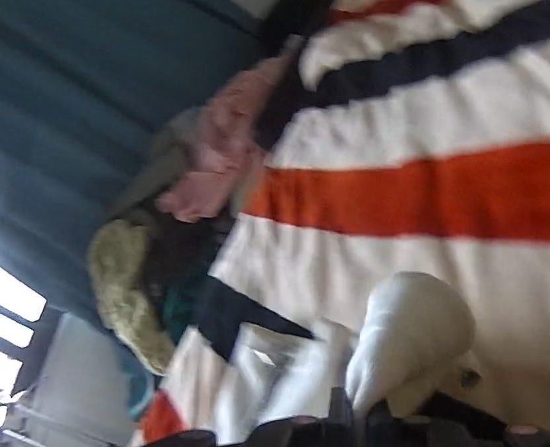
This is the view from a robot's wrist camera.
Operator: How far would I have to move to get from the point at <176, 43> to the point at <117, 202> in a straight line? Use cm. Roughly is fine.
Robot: 71 cm
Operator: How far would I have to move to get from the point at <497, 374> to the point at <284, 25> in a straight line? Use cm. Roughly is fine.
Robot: 179 cm
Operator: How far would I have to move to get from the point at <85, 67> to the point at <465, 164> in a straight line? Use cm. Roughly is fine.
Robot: 178 cm
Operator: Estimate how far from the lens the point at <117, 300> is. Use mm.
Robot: 1527 mm
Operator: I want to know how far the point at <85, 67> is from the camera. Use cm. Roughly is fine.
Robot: 179 cm
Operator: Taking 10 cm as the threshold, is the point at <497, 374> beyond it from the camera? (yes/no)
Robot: yes
